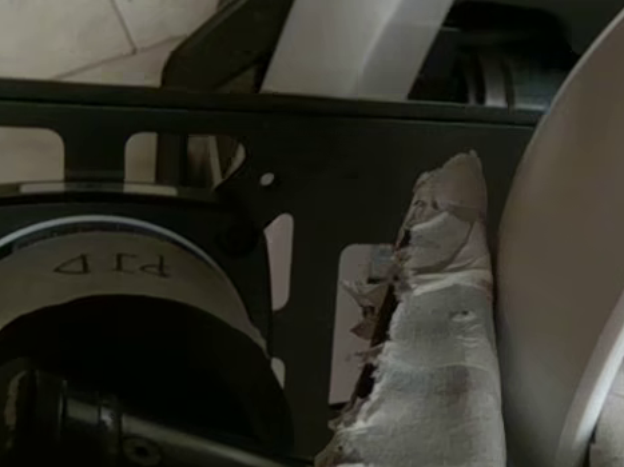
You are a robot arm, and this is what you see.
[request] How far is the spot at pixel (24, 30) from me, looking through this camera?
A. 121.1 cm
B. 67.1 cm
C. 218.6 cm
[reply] B. 67.1 cm
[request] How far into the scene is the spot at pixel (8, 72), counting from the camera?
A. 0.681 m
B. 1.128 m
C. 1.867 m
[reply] A. 0.681 m
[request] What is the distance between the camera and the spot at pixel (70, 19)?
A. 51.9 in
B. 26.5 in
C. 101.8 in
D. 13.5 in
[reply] B. 26.5 in
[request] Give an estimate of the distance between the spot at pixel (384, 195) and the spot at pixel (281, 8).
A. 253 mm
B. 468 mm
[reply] A. 253 mm
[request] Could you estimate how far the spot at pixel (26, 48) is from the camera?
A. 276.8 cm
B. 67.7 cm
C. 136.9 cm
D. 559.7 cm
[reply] B. 67.7 cm
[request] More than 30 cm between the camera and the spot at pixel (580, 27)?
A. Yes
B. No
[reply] A. Yes
